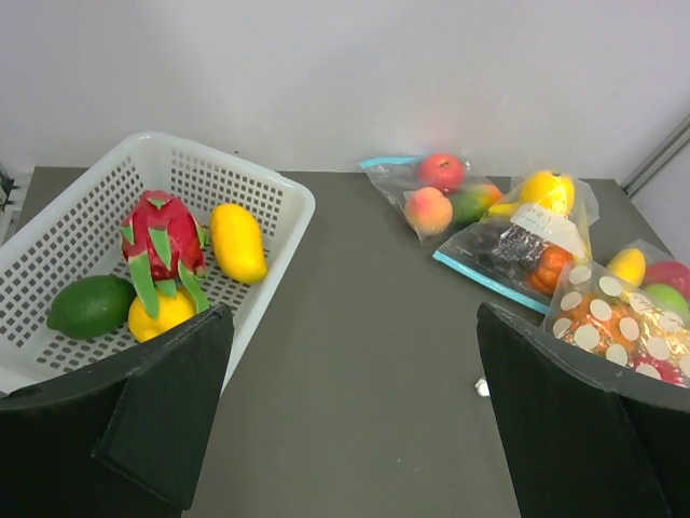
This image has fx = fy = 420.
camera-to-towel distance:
towel not found
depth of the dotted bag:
525 millimetres
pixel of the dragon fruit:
(x=162, y=232)
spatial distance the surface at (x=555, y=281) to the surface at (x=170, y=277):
531 millimetres
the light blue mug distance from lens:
can't see any light blue mug
